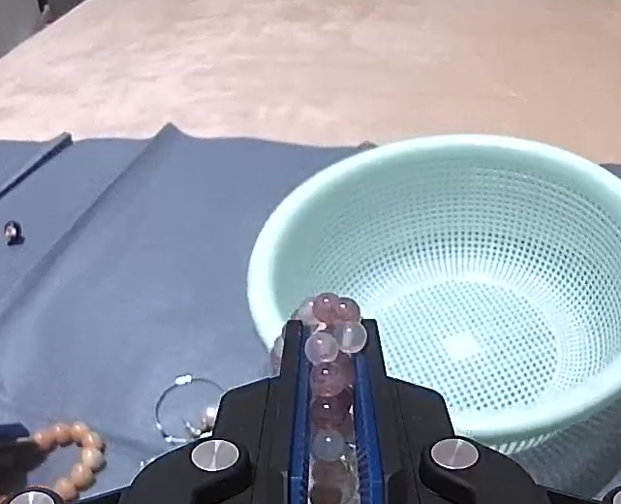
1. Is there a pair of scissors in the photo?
No, there are no scissors in the photo.
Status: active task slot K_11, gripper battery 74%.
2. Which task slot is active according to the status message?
K_11
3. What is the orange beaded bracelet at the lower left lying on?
It is lying on a dark grey cloth.
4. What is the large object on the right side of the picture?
A mint green plastic basket
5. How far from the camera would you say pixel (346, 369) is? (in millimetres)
Close to 107 millimeters.
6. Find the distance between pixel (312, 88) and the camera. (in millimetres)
That's 615 millimeters.
